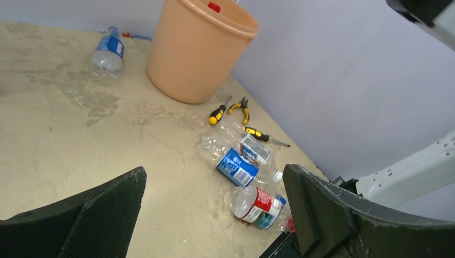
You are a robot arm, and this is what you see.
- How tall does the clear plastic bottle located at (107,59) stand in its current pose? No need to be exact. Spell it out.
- Six centimetres.
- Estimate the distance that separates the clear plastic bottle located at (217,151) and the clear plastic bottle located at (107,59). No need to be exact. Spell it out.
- Thirty-three centimetres.
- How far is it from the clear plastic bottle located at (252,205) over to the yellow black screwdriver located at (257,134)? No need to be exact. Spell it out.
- Twenty-seven centimetres.
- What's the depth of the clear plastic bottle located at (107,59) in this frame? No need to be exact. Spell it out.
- Fifty-two centimetres.
